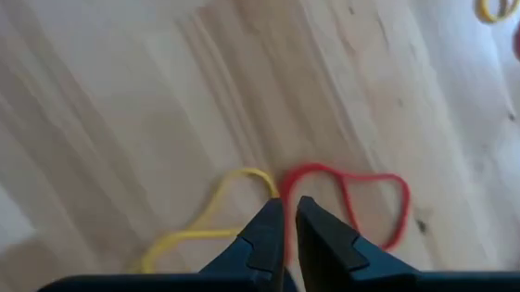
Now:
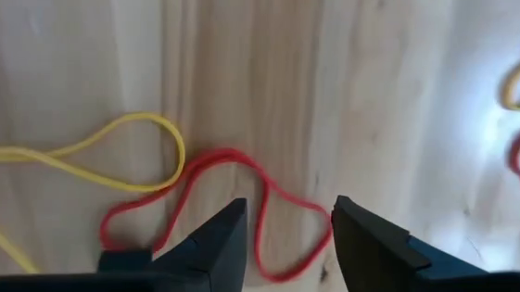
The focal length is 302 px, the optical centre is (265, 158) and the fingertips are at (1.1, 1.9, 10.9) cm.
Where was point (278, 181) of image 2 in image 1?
[347, 170]
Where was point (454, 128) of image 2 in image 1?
[458, 59]
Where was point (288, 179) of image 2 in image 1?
[354, 165]
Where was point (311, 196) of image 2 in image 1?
[378, 170]
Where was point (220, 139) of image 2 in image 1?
[292, 157]
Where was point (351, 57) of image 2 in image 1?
[350, 55]
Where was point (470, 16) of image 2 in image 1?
out of view
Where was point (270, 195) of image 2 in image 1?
[347, 183]
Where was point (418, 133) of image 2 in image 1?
[432, 80]
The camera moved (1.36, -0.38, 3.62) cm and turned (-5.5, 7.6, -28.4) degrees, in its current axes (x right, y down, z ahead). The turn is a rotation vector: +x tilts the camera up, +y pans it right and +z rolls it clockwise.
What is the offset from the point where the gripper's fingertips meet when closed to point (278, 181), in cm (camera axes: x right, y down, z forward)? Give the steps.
Same point in image 1: (347, 170)
Lens distortion: small
Without the rotation = (347, 170) rotated by (5.5, -7.6, 28.4) degrees = (298, 169)
Shift in x = 298 - 278 = 20 px
Pixels from centre = 298 - 265 = 33 px
Depth = (focal length · move right - pixels from centre · move ahead) / shift = (302 · 1.36 - 33 · 3.62) / 20 = (410.72 - 119.46) / 20 = 291.26 / 20 = 14.6 cm
Right of the camera = (x - centre x) · depth / focal length = (278 - 265) · 14.6 / 302 = 0.6 cm
Down from the camera = (y - centre y) · depth / focal length = (181 - 158) · 14.6 / 302 = 1.1 cm
From the fingertips = (right, down, depth) - fingertips = (0.6, 1.1, 14.6) - (1.1, 1.9, 10.9) = (-0.5, -0.8, 3.7) cm
Between the fingers? no
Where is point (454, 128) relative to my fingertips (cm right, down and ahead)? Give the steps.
Same point in image 1: (458, 59)
Lens distortion: small, but the shift is too small to rely on once the turn is undone
Depth ≈ 15.0 cm
Right of the camera = (x - centre x) · depth / focal length = (454 - 265) · 15.0 / 302 = 9.4 cm
Down from the camera = (y - centre y) · depth / focal length = (128 - 158) · 15.0 / 302 = -1.5 cm
From the fingertips = (right, down, depth) - fingertips = (9.4, -1.5, 15.0) - (1.1, 1.9, 10.9) = (8.3, -3.4, 4.1) cm
Between the fingers? no
